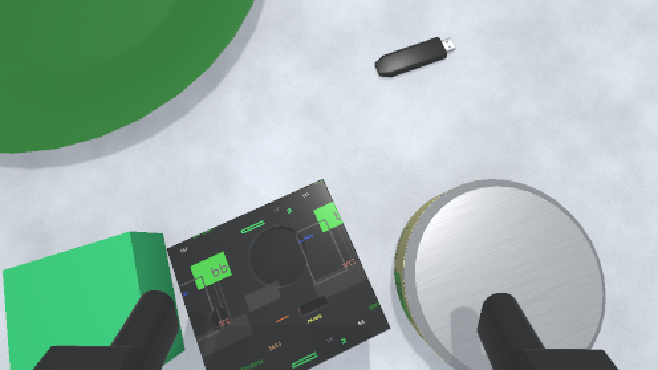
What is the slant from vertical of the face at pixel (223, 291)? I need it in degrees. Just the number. 90
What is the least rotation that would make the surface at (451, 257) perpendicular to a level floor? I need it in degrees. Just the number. 90
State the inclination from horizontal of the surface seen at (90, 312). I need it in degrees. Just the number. 0
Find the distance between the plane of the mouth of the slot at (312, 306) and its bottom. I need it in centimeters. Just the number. 0.6
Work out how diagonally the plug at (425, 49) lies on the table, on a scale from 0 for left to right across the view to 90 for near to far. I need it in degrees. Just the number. 20
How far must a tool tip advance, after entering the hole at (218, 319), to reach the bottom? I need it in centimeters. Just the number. 0.5
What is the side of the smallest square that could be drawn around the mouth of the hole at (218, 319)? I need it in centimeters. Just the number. 1.0
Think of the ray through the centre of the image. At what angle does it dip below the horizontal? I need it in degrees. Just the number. 81
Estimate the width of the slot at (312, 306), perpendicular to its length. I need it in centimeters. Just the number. 0.5
